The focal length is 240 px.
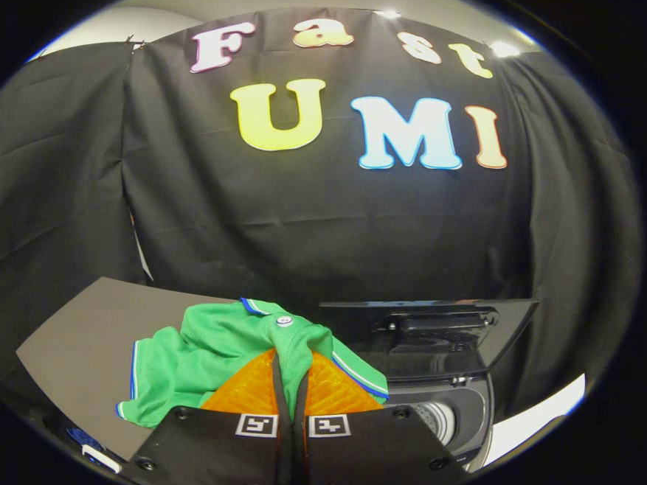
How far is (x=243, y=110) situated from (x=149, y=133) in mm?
354

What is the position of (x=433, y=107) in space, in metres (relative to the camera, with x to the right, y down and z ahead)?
(0.397, -0.533, 0.620)

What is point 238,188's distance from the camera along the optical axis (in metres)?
0.756

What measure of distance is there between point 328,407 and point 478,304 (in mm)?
286

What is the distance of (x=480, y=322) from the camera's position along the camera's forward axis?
265mm

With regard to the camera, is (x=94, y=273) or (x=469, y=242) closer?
(x=94, y=273)

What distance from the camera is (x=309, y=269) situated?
0.869m

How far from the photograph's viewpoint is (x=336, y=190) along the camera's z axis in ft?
2.512

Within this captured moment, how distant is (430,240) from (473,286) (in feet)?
1.121

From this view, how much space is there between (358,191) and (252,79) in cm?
59.5

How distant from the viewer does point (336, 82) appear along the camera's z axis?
626 millimetres

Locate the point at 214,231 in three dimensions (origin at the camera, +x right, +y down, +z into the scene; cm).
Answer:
(-39.4, -5.1, 80.0)

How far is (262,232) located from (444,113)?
833 millimetres

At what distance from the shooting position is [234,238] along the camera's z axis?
2.717 ft

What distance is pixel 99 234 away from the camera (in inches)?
21.33

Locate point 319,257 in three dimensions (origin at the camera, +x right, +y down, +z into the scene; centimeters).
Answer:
(-1.3, 6.2, 84.9)

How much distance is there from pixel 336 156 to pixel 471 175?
491mm

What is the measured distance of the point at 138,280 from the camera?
0.735 metres

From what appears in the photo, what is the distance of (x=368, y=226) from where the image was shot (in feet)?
2.619

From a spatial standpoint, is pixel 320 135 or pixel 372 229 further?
pixel 372 229
